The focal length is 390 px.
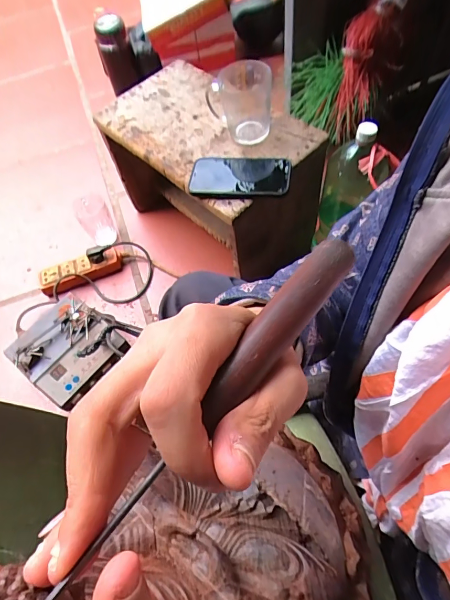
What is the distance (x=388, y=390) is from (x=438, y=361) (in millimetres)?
67

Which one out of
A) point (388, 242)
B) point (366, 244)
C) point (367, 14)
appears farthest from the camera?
point (367, 14)

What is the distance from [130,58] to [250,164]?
0.53 m

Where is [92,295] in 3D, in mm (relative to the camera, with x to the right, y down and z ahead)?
(-303, -11, 888)

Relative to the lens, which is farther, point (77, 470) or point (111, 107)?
point (111, 107)

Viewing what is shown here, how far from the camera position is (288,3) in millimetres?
786

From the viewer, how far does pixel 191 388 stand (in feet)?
0.41

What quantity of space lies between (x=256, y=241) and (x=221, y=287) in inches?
6.37

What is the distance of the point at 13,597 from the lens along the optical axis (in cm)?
11.7

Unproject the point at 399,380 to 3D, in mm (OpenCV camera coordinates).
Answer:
(112, 52, 249)

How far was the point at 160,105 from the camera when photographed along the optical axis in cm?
72.0

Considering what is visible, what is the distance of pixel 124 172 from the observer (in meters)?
0.83

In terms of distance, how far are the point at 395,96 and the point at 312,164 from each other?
1.983 ft

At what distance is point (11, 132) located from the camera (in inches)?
43.81

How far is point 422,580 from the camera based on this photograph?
327mm

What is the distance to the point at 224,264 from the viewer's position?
0.90 metres

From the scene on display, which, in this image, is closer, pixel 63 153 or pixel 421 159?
pixel 421 159

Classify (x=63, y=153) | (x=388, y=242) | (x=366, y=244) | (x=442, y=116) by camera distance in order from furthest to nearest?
1. (x=63, y=153)
2. (x=366, y=244)
3. (x=388, y=242)
4. (x=442, y=116)

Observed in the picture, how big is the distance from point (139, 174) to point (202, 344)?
78.0 centimetres

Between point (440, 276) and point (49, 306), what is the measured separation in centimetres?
79.4

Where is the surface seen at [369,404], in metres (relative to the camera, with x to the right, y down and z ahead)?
(0.115, 0.083, 0.309)

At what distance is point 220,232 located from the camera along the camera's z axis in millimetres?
834

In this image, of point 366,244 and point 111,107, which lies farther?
point 111,107
